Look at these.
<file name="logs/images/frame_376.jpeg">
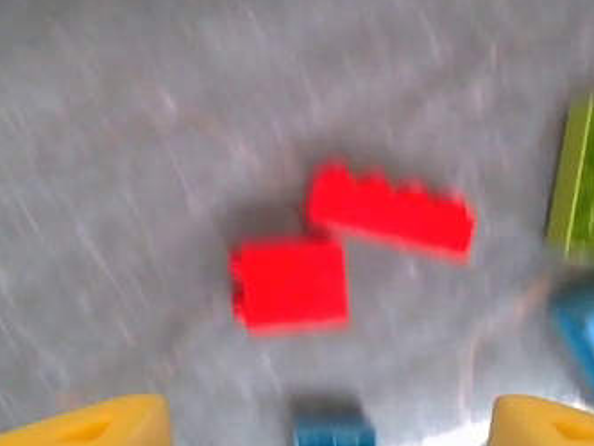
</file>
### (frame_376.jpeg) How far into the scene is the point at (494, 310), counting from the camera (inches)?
around 12.0 inches

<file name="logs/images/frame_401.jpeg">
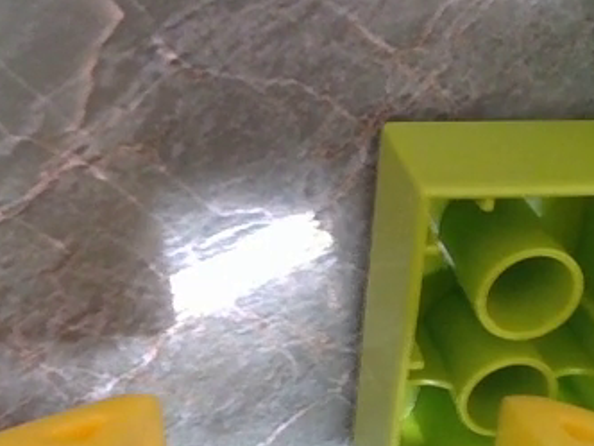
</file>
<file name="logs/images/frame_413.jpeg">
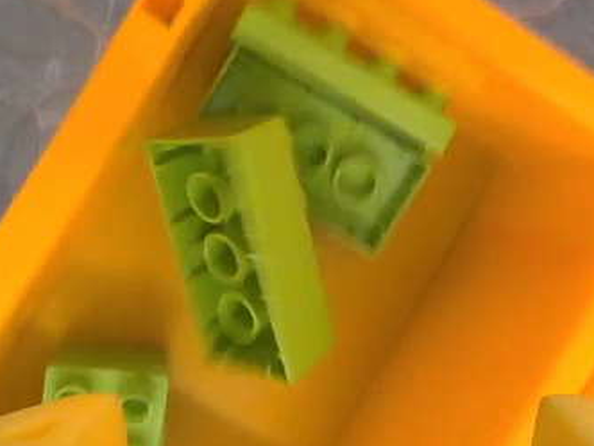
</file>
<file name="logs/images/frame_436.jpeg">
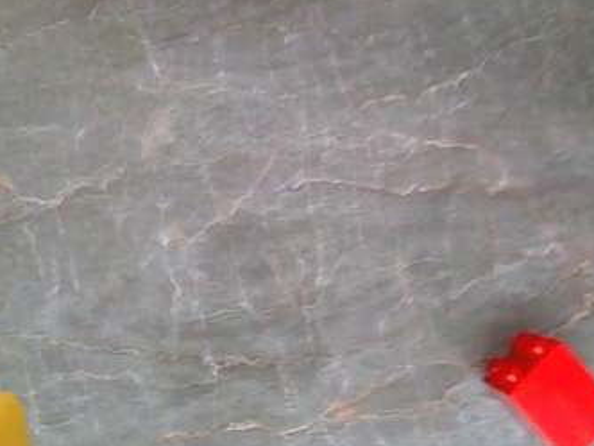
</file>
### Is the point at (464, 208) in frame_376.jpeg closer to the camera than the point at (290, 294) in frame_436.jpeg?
yes

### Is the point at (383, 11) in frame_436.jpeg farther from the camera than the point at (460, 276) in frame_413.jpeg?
yes

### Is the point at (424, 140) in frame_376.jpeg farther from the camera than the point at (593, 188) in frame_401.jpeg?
yes

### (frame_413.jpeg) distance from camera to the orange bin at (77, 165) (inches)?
around 5.0 inches

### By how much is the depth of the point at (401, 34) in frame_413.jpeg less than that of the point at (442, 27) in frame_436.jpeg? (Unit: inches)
6.6 inches

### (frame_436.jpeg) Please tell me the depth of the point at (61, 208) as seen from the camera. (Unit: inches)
around 12.0 inches

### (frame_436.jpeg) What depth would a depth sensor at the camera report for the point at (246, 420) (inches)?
around 12.1 inches

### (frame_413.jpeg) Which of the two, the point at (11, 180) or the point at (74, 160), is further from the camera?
the point at (11, 180)

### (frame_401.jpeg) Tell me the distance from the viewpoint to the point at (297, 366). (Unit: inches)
around 4.5 inches

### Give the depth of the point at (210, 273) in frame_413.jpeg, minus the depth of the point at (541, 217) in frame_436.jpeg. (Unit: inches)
-5.5 inches

